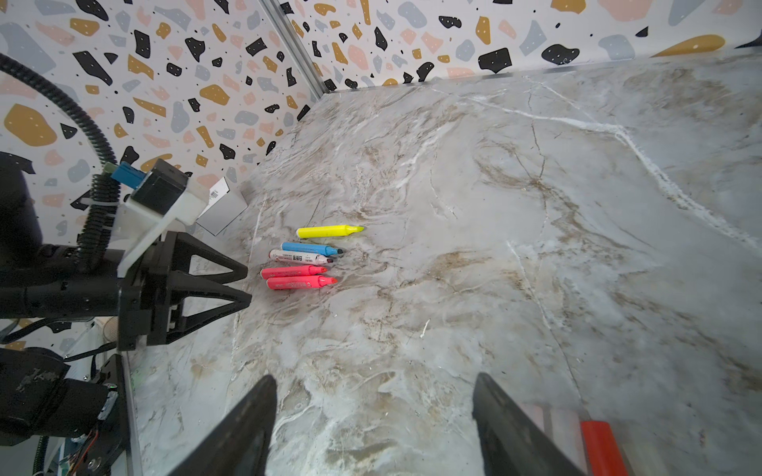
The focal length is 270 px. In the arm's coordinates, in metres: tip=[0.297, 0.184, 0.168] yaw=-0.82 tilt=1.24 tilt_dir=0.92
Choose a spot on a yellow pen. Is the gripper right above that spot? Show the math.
Yellow pen: at (339, 230)
Where the gripper would land: (465, 447)
Offset right in the picture ≈ -0.122 m
Offset up in the picture ≈ 0.237 m
Picture right, in the arm's axes = (cos(yaw), sin(yaw)) = (cos(-0.82), sin(-0.82)) = (0.682, -0.731)
Picture up, in the arm's axes = (-sin(yaw), cos(yaw)) = (0.731, 0.682)
Move = offset right * picture right + offset up * picture up = -0.122 * (0.682, -0.731) + 0.237 * (0.731, 0.682) = (0.090, 0.251) m
Goal = tip + move = (0.297, 0.184) + (0.090, 0.251) = (0.387, 0.435) m
Distance to move = sqrt(0.090^2 + 0.251^2) = 0.267 m
Lined up (within 0.02 m)? 0.267 >= 0.02, so no
